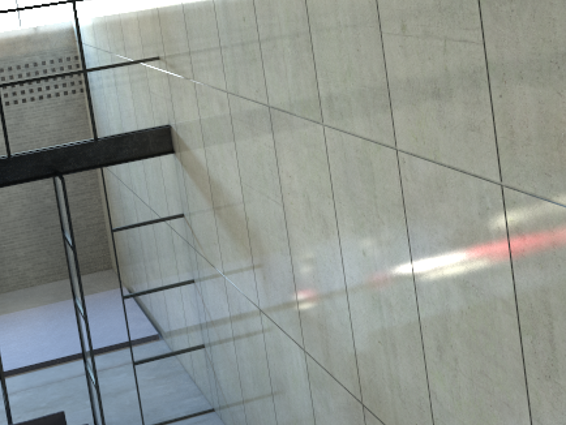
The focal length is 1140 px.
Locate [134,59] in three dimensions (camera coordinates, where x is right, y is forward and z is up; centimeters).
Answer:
(-187, 1431, 193)

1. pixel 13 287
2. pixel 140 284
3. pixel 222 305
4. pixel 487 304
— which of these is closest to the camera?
pixel 487 304

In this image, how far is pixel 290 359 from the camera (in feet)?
36.9

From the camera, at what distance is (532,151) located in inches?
230

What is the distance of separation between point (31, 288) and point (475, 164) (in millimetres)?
16993

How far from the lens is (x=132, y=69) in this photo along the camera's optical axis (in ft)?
47.0

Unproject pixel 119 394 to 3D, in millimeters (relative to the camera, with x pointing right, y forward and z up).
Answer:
(-2303, 16542, -2523)

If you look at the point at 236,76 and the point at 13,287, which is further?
the point at 13,287

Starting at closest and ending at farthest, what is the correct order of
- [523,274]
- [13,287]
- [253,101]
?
[523,274] < [253,101] < [13,287]

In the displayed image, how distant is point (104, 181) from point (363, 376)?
621 cm

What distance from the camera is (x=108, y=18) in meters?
14.1

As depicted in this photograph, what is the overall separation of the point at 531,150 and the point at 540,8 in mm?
778

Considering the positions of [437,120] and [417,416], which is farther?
[417,416]

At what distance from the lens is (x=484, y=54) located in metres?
6.08

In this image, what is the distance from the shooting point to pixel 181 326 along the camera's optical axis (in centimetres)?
1517

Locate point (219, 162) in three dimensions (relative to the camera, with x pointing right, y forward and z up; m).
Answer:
(-0.68, 12.39, 0.55)

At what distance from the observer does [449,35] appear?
643cm

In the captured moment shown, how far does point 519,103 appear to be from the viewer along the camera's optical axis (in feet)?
19.2

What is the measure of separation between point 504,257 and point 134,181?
8.78m

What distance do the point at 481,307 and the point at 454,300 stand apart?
1.23ft

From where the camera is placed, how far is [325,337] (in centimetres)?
999

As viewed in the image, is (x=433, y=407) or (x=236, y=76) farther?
(x=236, y=76)

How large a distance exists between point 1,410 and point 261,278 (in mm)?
6525
